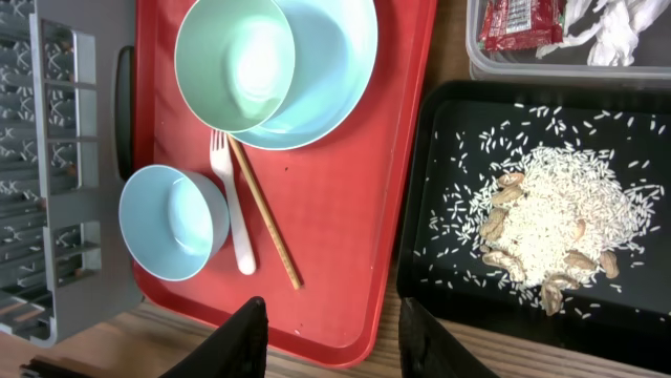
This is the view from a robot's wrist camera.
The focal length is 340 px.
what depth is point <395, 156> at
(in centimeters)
30.1
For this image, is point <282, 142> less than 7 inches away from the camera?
no
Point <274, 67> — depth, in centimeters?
32.2
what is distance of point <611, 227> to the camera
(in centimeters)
25.9
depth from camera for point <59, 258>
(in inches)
13.1
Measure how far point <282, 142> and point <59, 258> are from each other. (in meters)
0.250
